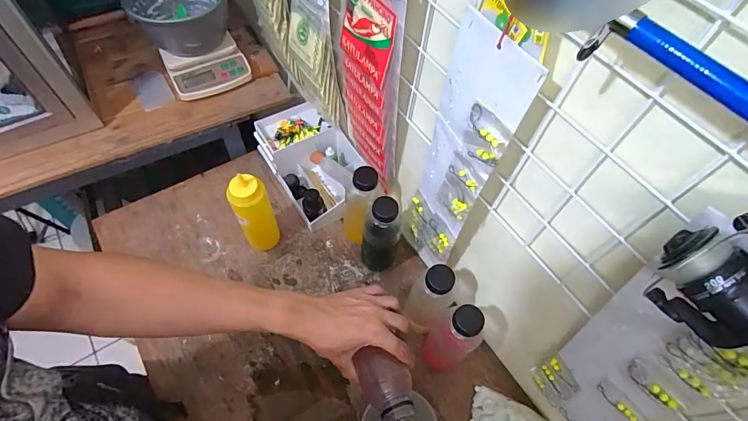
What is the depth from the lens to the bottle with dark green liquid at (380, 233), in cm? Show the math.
Edge pixels: (387, 196), (375, 271)
True size across the view ≈ 13.2 cm
Size in pixels = √((387 − 375)² + (271 − 196)²) = 76 px
Focal length ≈ 400 px
Depth = focal length × true size ÷ size in pixels = 400 × 13.2 ÷ 76 = 69.5 cm
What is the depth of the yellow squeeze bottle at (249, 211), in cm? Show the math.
Edge pixels: (236, 173), (273, 247)
True size across the view ≈ 14.3 cm
Size in pixels = √((273 − 236)² + (247 − 173)²) = 83 px
Depth = focal length × true size ÷ size in pixels = 400 × 14.3 ÷ 83 = 68.9 cm
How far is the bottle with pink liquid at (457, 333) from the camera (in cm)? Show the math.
Edge pixels: (427, 363), (481, 309)
True size across the view ≈ 11.6 cm
Size in pixels = √((481 − 427)² + (363 − 309)²) = 76 px
Depth = focal length × true size ÷ size in pixels = 400 × 11.6 ÷ 76 = 61.1 cm
